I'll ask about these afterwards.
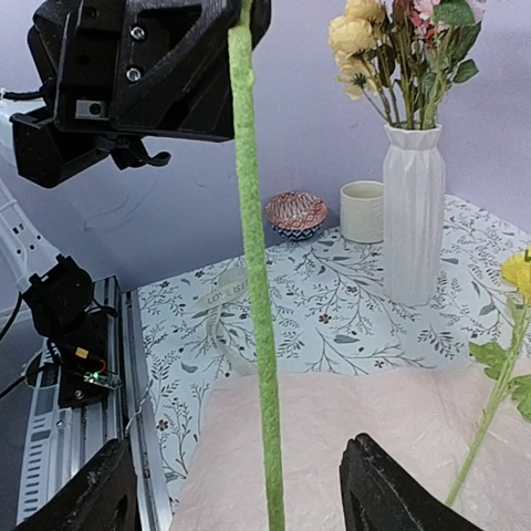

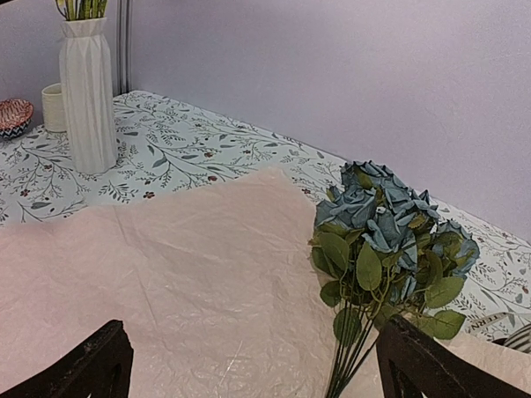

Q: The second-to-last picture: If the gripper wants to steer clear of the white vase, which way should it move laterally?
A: left
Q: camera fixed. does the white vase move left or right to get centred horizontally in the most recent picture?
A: right
